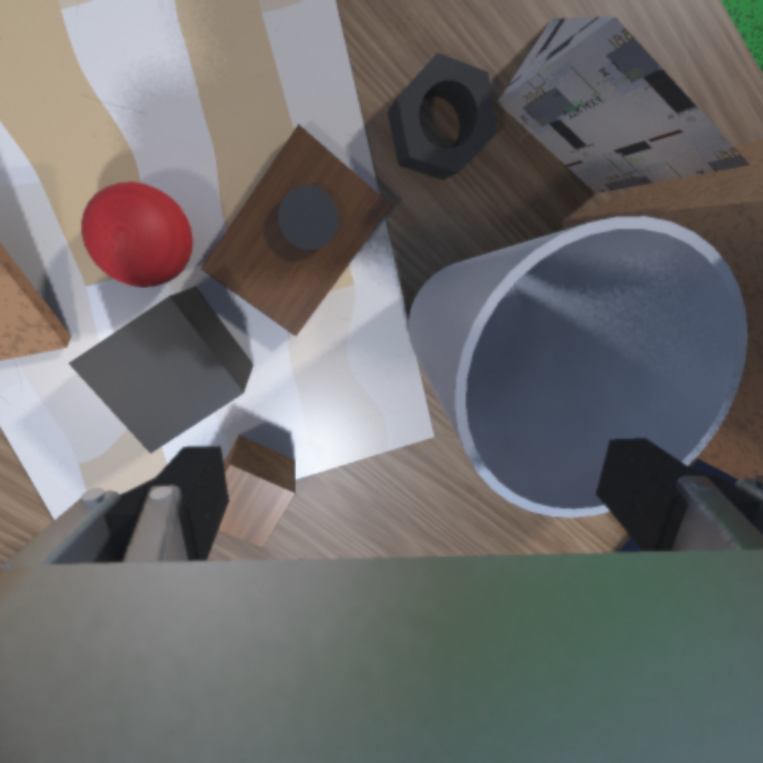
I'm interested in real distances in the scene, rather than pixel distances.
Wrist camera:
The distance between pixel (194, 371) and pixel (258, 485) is 0.062 meters.
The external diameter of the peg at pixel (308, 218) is 0.025 meters.
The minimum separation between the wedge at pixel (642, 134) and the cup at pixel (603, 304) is 0.046 meters.
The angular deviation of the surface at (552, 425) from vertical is 8°.
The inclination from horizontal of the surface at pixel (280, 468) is 90°.
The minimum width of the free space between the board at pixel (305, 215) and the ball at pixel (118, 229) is 0.006 meters.
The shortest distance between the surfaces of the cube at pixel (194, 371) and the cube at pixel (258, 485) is 0.026 meters.
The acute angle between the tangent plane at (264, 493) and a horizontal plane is 0°.
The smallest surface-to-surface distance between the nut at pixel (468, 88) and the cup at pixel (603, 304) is 0.036 meters.
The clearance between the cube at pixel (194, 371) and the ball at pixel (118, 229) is 0.006 meters.
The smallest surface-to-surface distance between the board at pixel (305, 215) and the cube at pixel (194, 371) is 0.010 meters.
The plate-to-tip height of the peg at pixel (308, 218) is 0.006 meters.
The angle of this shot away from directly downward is 20°.
